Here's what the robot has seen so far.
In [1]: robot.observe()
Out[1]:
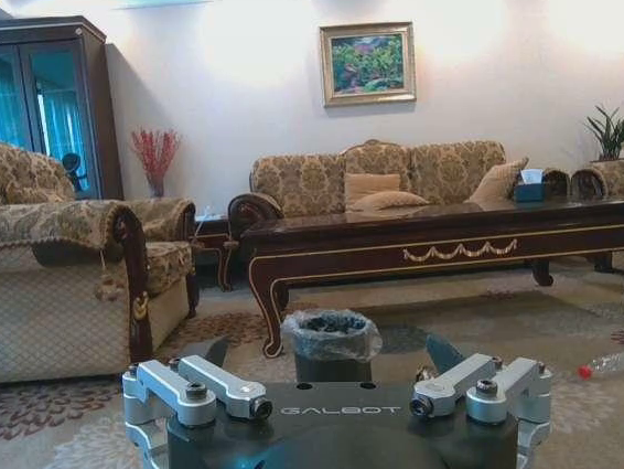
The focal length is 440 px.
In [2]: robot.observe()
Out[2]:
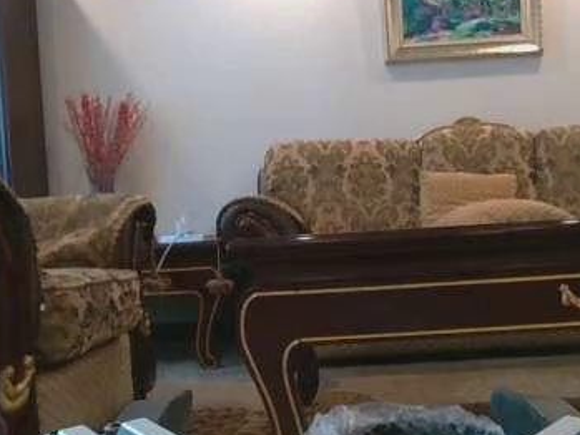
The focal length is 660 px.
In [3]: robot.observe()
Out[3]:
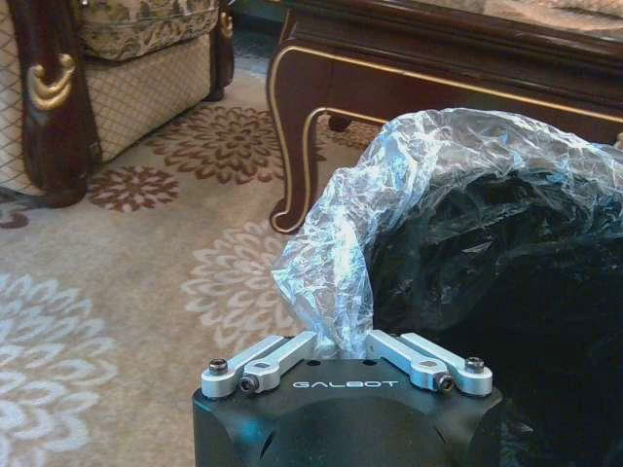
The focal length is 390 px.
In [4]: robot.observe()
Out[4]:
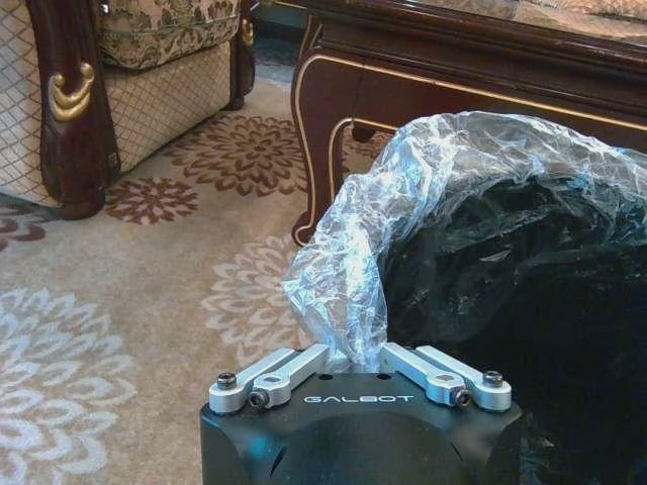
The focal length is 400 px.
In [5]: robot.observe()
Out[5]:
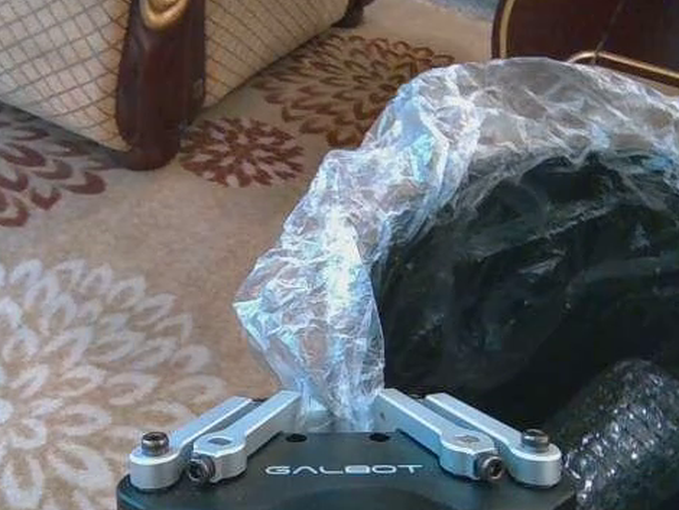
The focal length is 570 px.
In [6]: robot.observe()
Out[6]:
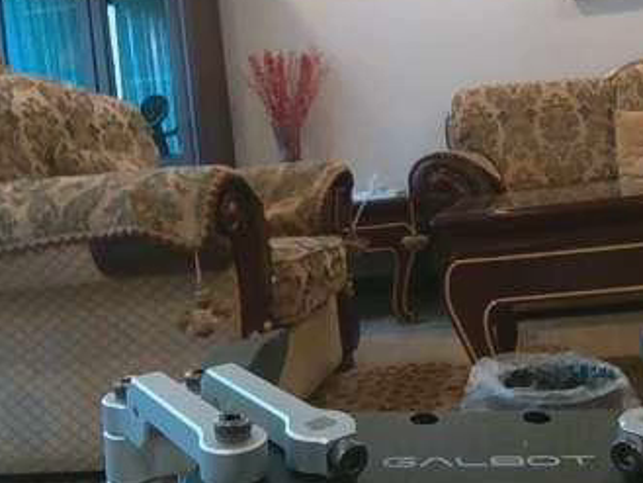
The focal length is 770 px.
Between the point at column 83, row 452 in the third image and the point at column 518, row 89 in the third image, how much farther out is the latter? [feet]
about 0.5 ft
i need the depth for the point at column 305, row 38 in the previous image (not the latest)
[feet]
about 4.1 ft
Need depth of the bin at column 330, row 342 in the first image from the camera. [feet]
about 3.7 ft
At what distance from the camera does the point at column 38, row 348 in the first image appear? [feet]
about 5.0 ft
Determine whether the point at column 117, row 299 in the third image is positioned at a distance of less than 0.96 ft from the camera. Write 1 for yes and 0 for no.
0
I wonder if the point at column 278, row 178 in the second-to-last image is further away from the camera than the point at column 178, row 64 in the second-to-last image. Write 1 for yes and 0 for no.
1
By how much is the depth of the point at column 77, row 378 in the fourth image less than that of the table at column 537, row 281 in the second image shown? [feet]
2.1 ft
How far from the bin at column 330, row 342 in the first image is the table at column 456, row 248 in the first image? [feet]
about 2.7 ft
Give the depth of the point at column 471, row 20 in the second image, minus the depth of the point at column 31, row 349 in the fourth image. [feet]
9.1 ft
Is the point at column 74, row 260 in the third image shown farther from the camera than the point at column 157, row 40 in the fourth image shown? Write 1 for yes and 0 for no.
0
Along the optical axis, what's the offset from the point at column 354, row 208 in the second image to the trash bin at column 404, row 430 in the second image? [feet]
about -7.2 ft
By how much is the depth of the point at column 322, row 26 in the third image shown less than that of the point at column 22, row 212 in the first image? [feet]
2.5 ft
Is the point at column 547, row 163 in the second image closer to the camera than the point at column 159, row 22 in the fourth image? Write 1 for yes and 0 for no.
0
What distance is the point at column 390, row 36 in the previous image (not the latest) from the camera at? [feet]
about 4.9 ft
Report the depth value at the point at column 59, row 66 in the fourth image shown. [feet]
about 2.3 ft
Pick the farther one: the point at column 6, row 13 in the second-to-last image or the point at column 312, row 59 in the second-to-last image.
the point at column 312, row 59 in the second-to-last image
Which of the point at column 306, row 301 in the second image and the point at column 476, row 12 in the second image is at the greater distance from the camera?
the point at column 476, row 12 in the second image
